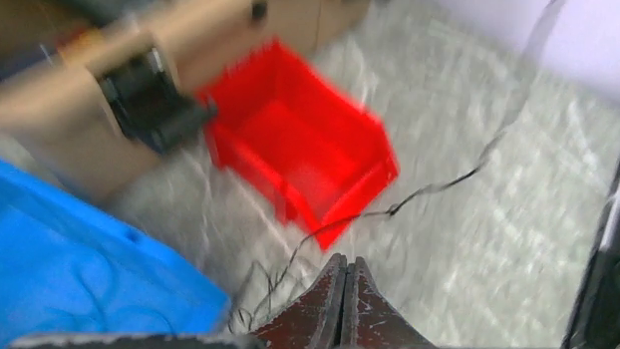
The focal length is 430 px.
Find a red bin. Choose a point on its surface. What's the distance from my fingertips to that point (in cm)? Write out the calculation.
Where the fingertips would meet: at (350, 264), depth ≈ 14.9 cm
Red bin: at (296, 139), depth ≈ 47.8 cm
Ahead = object depth - fingertip depth = 47.8 - 14.9 = 32.9 cm
Right of the fingertips ≈ -7.3 cm
Down from the fingertips ≈ -10.1 cm
Total distance = √(ahead² + right² + down²) = √(32.9² + (-7.3)² + (-10.1)²) = 35.2 cm
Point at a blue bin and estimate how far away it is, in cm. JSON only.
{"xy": [56, 270], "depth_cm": 37.4}
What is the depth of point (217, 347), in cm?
3.4
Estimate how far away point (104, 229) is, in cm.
29.1
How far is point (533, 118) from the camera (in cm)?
56.2
